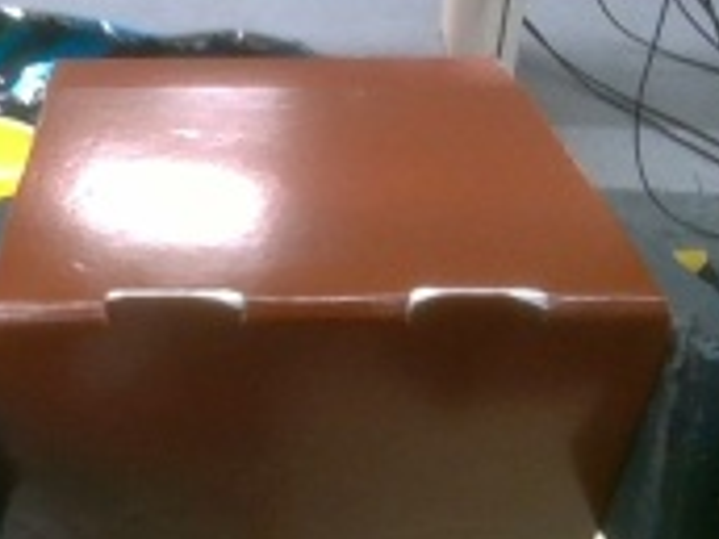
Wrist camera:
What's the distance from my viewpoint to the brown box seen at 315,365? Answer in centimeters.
7.1
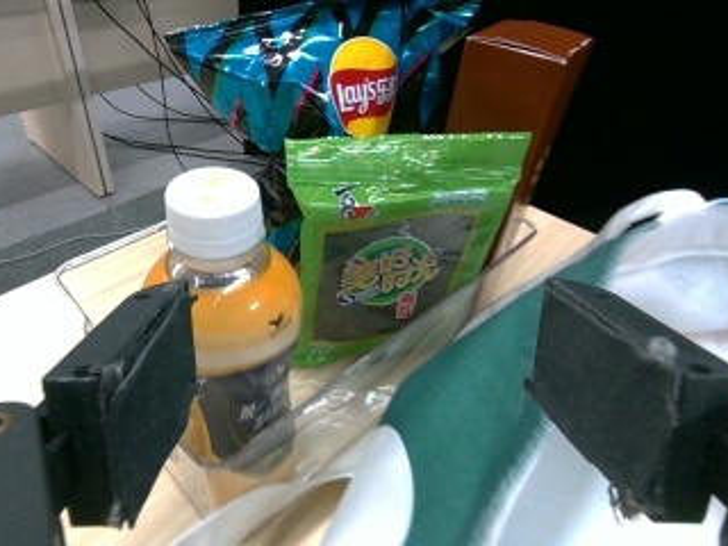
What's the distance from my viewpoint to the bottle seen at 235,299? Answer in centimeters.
16.0
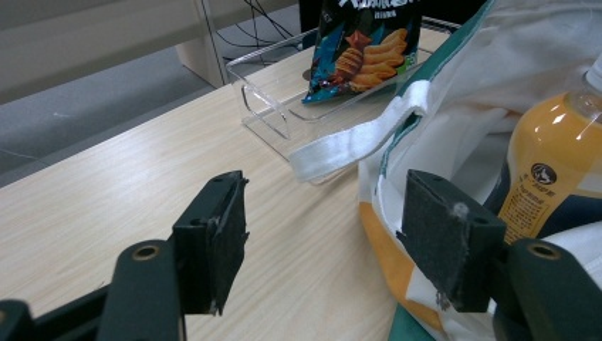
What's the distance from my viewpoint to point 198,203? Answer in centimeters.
8.0
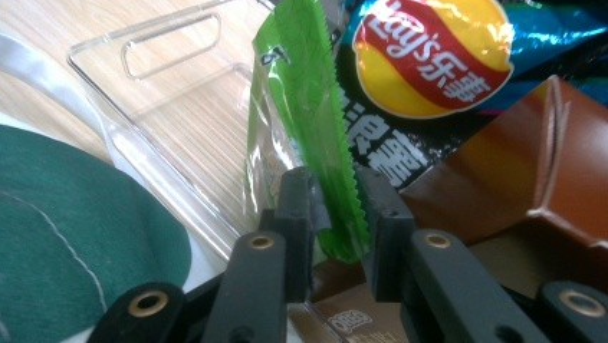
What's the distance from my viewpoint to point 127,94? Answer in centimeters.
27.0
